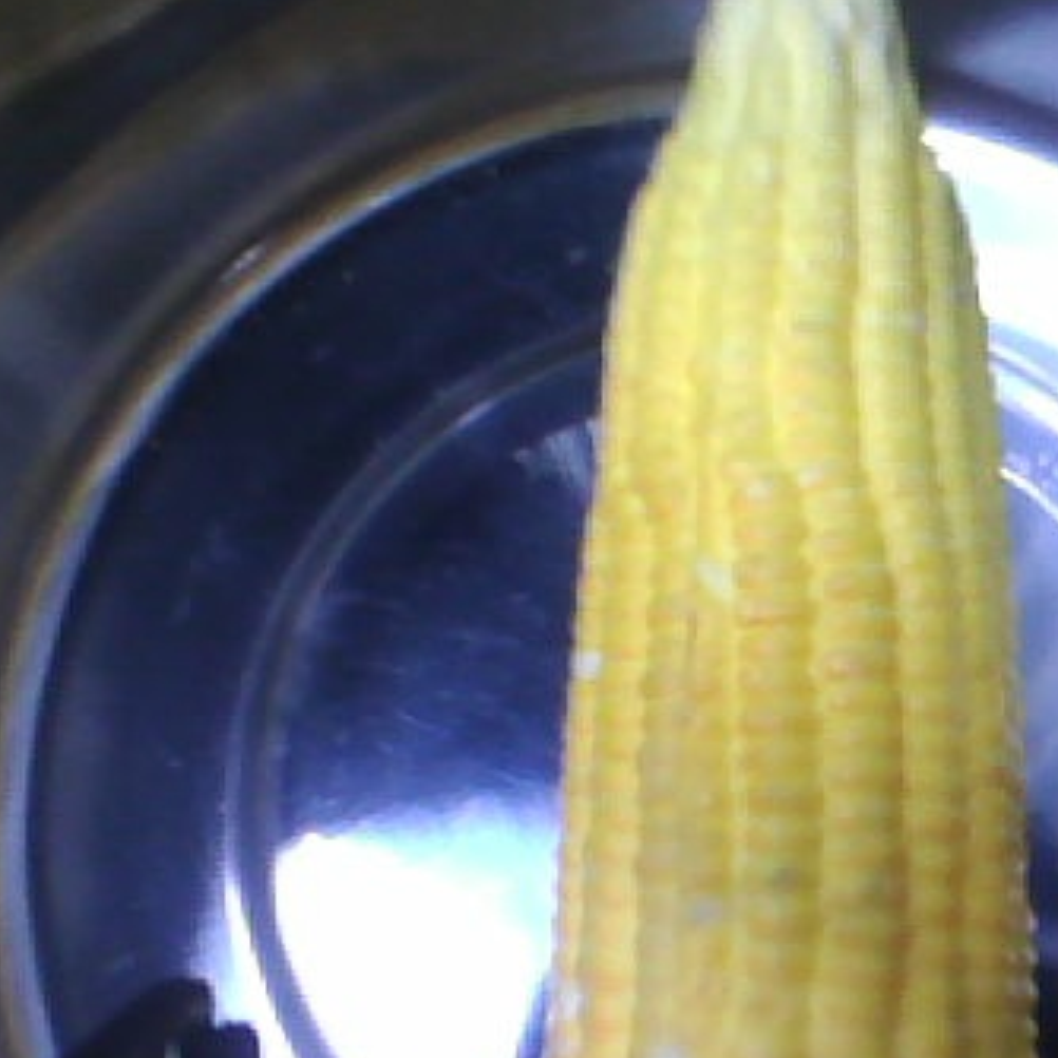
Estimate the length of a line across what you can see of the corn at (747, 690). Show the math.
Actual size ≈ 3.5 cm
Endpoints: (571, 690), (1015, 690)
Size in pixels = 1015 − 571 = 444 px
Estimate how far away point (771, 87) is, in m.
0.13
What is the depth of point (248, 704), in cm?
19.4
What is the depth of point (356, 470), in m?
0.20
